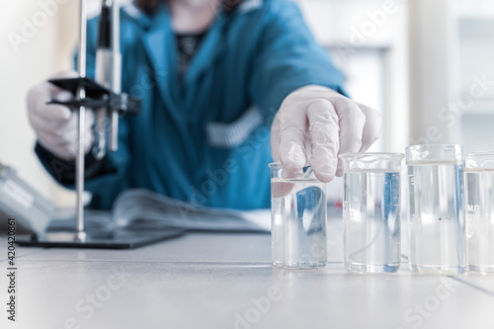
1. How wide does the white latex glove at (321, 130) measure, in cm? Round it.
10 cm, roughly.
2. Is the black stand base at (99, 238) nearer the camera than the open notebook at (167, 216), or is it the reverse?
Pretty sure it's the black stand base.
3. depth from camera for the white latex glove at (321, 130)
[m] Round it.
Roughly 0.61 m from the viewpoint.
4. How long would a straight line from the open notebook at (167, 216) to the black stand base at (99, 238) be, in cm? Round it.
Just about 20 cm.
